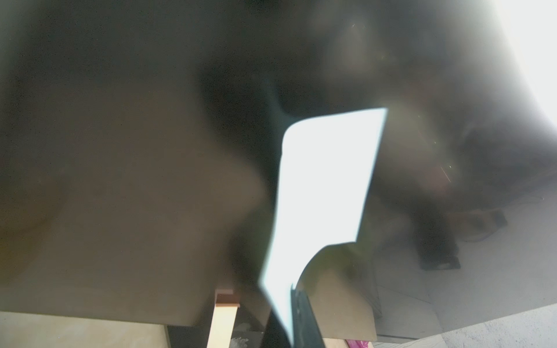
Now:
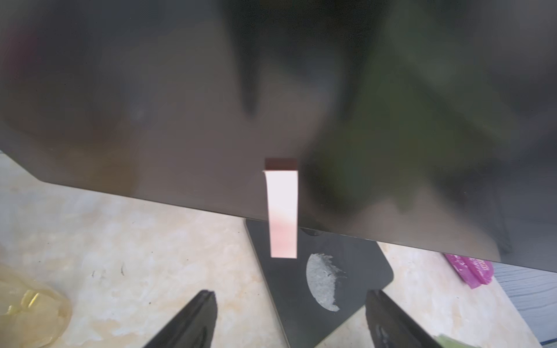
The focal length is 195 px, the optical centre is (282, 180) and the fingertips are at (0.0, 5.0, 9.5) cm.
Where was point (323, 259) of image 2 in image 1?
[239, 342]
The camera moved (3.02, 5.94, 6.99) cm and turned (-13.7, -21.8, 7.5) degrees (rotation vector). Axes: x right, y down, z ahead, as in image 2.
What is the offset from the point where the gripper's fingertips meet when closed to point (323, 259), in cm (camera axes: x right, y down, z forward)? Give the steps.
Match in image 1: (239, 342)
Lens distortion: small, but non-square pixels can throw off triangulation
Depth ~ 33.5 cm
Right of the camera ~ 7.0 cm
Down from the camera ~ 12.6 cm
Offset = (right, down, depth) - fingertips = (7.0, 12.6, 33.5) - (0.0, 5.0, 9.5) = (7.0, 7.6, 24.0) cm
Would the fingertips close on that exact spot? no
